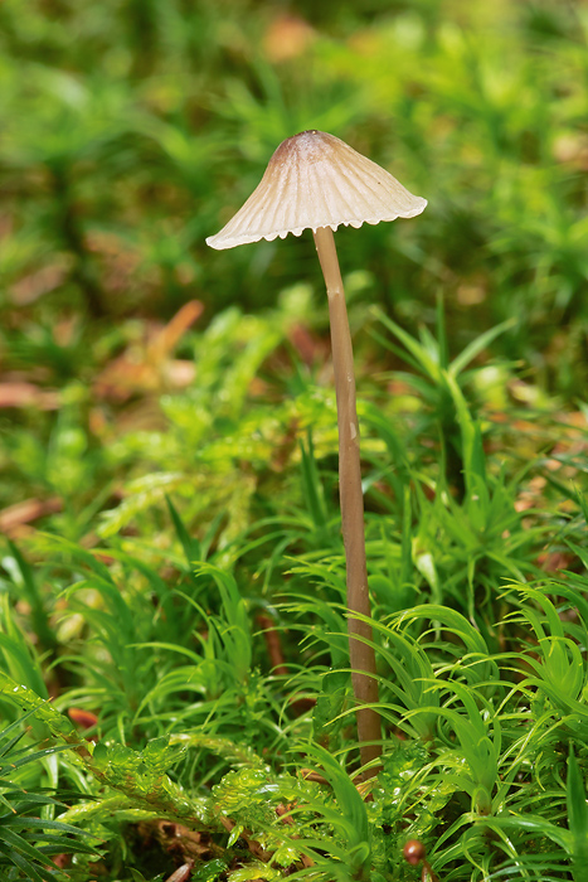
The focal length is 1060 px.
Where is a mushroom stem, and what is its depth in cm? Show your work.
Pixel: (351, 503)
Edges: (329, 227), (370, 771)
Size in pixels = √((370 − 329)² + (771 − 227)²) = 546 px
Real size ≈ 5.7 cm
Distance from the camera = focal length × real size / size in pixels = 1060 × 5.7 / 546 = 11.1 cm
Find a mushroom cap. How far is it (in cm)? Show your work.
Pixel: (317, 193)
Edges: (207, 241), (393, 178)
Size in pixels = √((393 − 207)² + (241 − 178)²) = 196 px
Real size ≈ 1.9 cm
Distance from the camera = focal length × real size / size in pixels = 1060 × 1.9 / 196 = 10.3 cm
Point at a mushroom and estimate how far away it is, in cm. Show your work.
Pixel: (322, 206)
Edges: (312, 130), (373, 770)
Size in pixels = √((373 − 312)² + (770 − 130)²) = 643 px
Real size ≈ 6.4 cm
Distance from the camera = focal length × real size / size in pixels = 1060 × 6.4 / 643 = 10.6 cm
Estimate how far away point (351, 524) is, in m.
0.11
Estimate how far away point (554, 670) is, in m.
0.11
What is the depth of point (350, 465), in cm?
11.1
